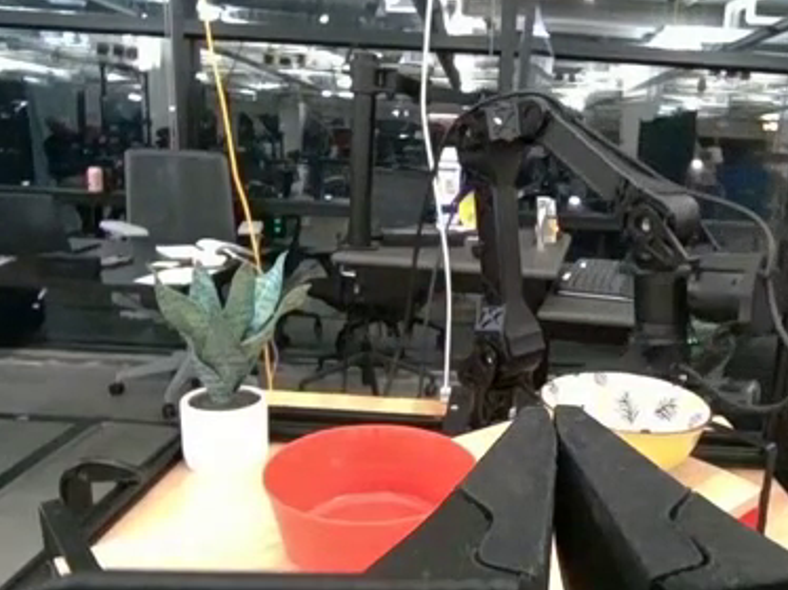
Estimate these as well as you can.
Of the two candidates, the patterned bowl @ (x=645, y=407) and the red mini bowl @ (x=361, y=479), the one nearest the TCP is the red mini bowl.
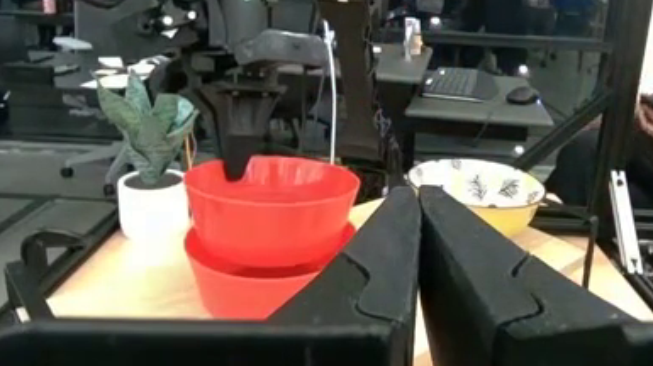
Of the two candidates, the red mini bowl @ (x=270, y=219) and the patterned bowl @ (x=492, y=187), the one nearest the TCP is the red mini bowl.
